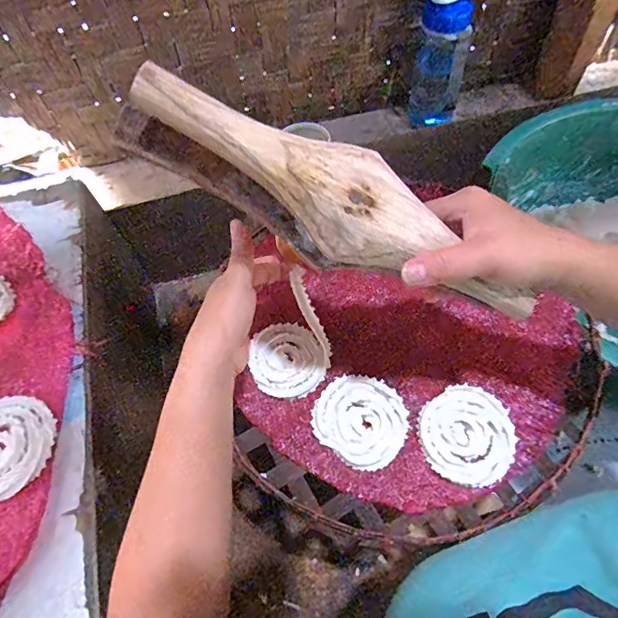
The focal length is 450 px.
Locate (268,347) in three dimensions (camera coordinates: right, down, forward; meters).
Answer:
(-0.039, 0.038, 0.442)

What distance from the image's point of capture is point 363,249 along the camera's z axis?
0.905 ft

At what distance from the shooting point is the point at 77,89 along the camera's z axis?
64.3 cm

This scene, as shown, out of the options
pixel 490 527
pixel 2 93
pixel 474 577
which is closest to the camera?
pixel 474 577

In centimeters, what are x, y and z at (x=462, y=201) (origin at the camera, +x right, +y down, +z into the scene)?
(10.4, -7.2, 30.4)

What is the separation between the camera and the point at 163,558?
27.8cm

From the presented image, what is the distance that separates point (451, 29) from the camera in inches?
25.16

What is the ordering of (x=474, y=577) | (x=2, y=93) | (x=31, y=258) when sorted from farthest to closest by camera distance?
(x=2, y=93)
(x=31, y=258)
(x=474, y=577)

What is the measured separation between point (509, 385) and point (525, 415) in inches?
1.14

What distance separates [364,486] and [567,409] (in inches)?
7.62

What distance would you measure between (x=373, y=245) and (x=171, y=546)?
8.87 inches

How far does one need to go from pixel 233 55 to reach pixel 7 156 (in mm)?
443

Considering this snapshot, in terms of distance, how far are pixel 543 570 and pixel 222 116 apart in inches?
13.24

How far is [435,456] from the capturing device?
38.5 centimetres

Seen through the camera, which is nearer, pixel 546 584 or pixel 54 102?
pixel 546 584

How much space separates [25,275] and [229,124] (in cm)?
33.6

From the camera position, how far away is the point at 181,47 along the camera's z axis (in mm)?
619

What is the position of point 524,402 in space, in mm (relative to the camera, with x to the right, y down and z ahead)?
(195, 84, 407)

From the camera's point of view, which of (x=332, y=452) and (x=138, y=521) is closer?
(x=138, y=521)

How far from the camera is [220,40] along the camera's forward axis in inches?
24.46

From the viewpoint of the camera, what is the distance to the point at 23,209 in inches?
20.47

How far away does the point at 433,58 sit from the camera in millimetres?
662
